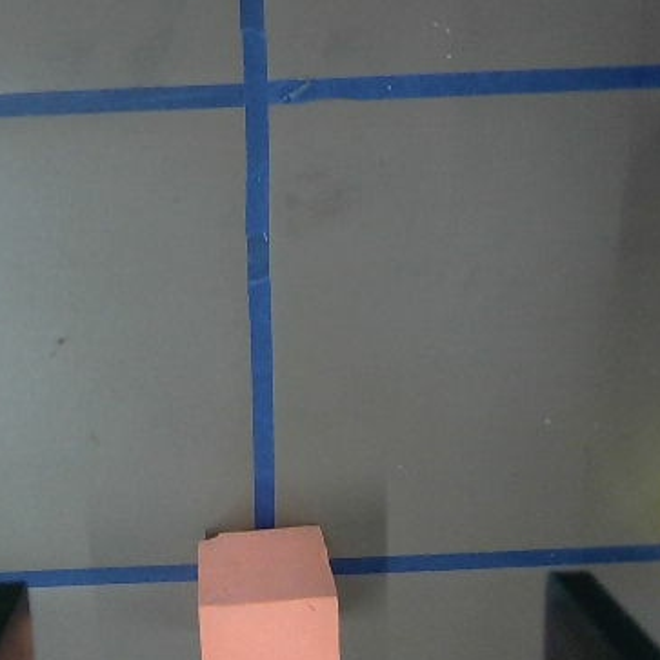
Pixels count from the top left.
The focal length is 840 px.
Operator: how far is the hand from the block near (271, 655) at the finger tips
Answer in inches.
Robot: 10
